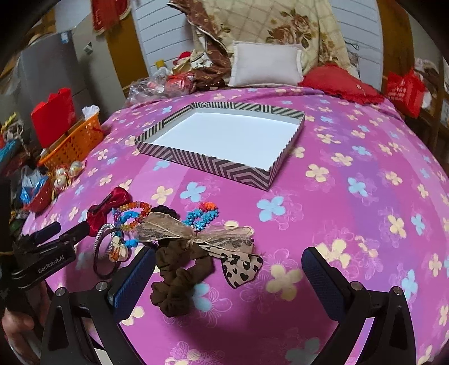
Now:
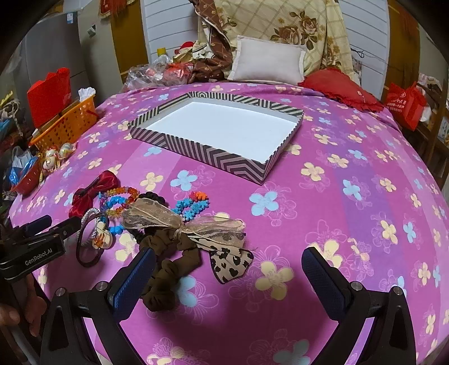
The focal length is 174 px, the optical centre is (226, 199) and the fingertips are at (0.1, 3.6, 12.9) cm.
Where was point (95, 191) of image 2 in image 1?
[108, 207]
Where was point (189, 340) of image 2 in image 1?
[204, 343]
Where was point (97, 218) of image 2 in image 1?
[112, 233]
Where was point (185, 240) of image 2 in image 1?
[197, 249]
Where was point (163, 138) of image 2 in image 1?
[169, 152]
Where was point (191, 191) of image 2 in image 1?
[200, 202]
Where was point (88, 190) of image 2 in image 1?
[101, 206]
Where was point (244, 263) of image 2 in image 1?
[254, 268]
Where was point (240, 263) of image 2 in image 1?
[250, 267]
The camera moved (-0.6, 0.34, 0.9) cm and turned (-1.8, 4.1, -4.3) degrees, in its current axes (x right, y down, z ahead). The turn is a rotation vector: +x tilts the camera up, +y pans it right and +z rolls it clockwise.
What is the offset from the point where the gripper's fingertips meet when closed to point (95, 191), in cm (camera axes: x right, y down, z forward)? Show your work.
In image 1: (108, 207)
Lens distortion: too large to triangulate
Depth ~ 22.9 cm
Right of the camera ~ -21.8 cm
Down from the camera ~ -1.4 cm
From the fingertips = (right, down, depth) - fingertips = (-21.8, -1.4, 22.9) - (0.1, 3.6, 12.9) = (-21.9, -5.0, 10.0) cm
Between the fingers? no
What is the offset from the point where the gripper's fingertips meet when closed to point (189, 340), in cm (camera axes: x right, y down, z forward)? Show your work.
In image 1: (204, 343)
Lens distortion: too large to triangulate
Depth ~ 11.4 cm
Right of the camera ~ -3.3 cm
Down from the camera ~ 12.6 cm
From the fingertips = (right, down, depth) - fingertips = (-3.3, 12.6, 11.4) - (0.1, 3.6, 12.9) = (-3.4, 9.0, -1.5) cm
Between the fingers? no
